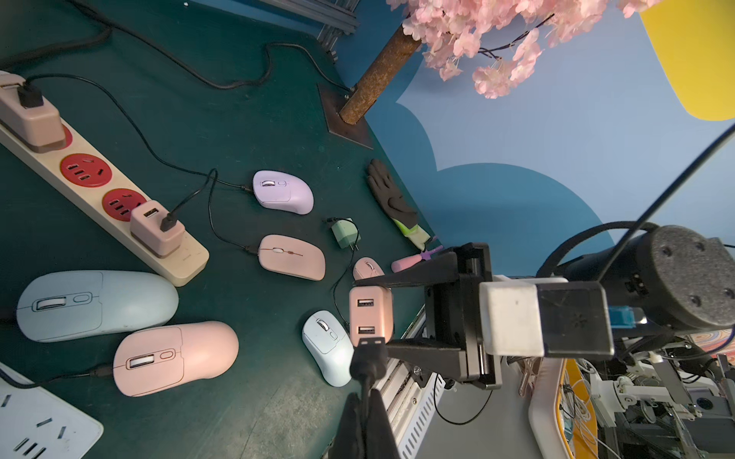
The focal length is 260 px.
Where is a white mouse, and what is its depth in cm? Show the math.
Location: (325, 337)
Edge pixels: (312, 315), (349, 380)
Apparent span = sqrt((349 - 312)**2 + (380 - 315)**2) = 75 px
Real span ~ 10.3 cm
Distance = focal length * real span / apparent span = 260 * 10.3 / 75 = 35.7 cm
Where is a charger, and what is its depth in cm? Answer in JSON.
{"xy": [162, 240], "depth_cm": 24.5}
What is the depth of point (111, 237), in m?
0.28
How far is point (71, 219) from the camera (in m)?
0.26
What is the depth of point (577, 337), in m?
0.12
